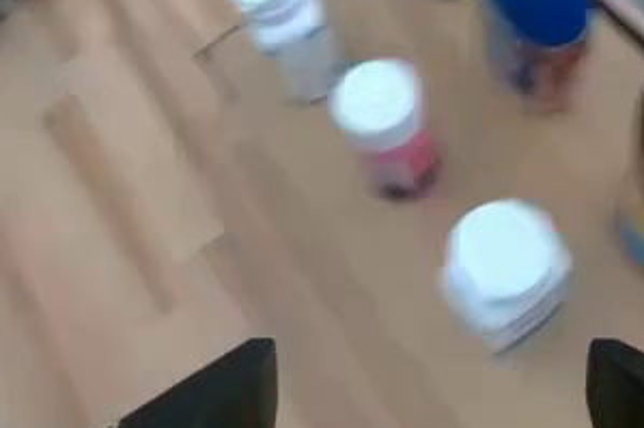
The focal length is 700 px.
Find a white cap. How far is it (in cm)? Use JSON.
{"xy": [375, 97], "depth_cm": 31.2}
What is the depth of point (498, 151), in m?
0.375
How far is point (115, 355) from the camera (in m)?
0.434
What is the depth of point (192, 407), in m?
0.080
